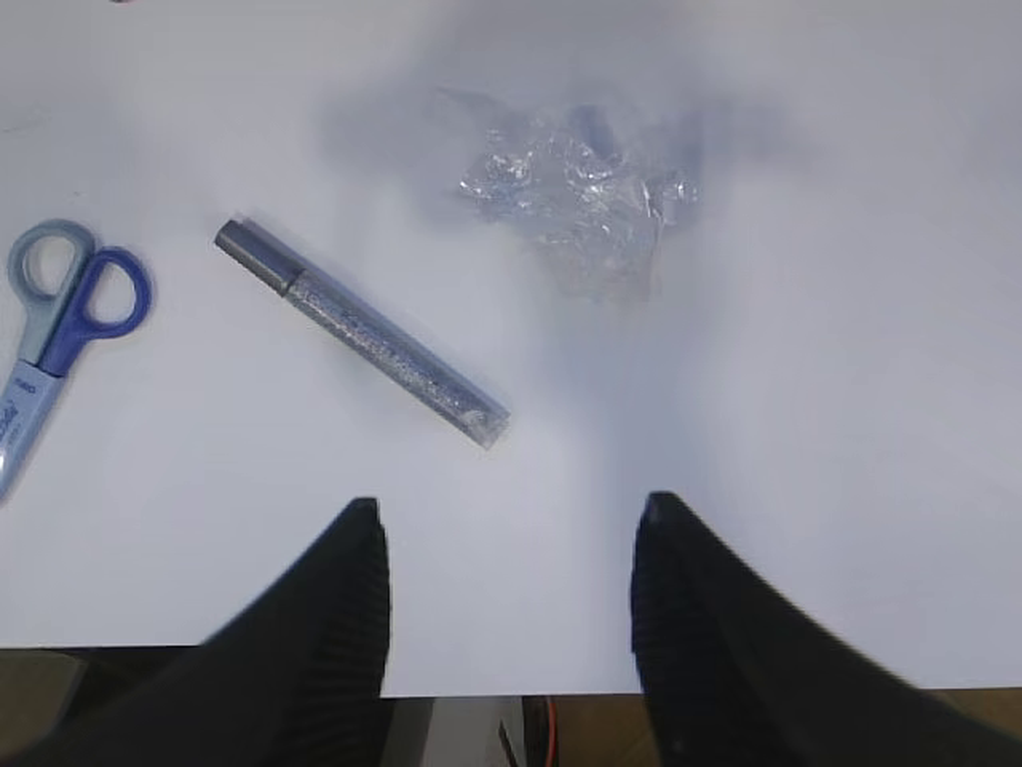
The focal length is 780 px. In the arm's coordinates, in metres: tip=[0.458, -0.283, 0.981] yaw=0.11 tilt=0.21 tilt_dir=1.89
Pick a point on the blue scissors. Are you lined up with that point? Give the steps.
Blue scissors: pixel (61, 326)
Going straight down, the gripper lands at: (518, 312)
Error right in the picture ≈ -0.177 m
Error up in the picture ≈ -0.005 m
Picture right, in the arm's axes = (cos(yaw), sin(yaw)) = (cos(0.11), sin(0.11)) = (0.994, 0.110)
Picture up, in the arm's axes = (-sin(yaw), cos(yaw)) = (-0.110, 0.994)
Move = error right × picture right + error up × picture up = -0.177 × (0.994, 0.110) + (-0.005) × (-0.110, 0.994) = (-0.175, -0.024) m
Target = tip + move = (0.458, -0.283) + (-0.175, -0.024) = (0.283, -0.307) m
Length of the move = √((-0.175)² + (-0.024)²) = 0.177 m
Lined up (within 0.02 m)? 0.177 ≥ 0.02, so no
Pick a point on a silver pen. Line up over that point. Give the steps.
Silver pen: pixel (316, 296)
Going straight down, the gripper lands at: (518, 312)
Error right in the picture ≈ -0.076 m
Error up in the picture ≈ 0.007 m
Picture right, in the arm's axes = (cos(yaw), sin(yaw)) = (cos(0.11), sin(0.11)) = (0.994, 0.110)
Picture up, in the arm's axes = (-sin(yaw), cos(yaw)) = (-0.110, 0.994)
Move = error right × picture right + error up × picture up = -0.076 × (0.994, 0.110) + 0.007 × (-0.110, 0.994) = (-0.076, -0.001) m
Target = tip + move = (0.458, -0.283) + (-0.076, -0.001) = (0.382, -0.284) m
Length of the move = √((-0.076)² + (-0.001)²) = 0.076 m
Lined up already (within 0.02 m)? 0.076 ≥ 0.02, so no
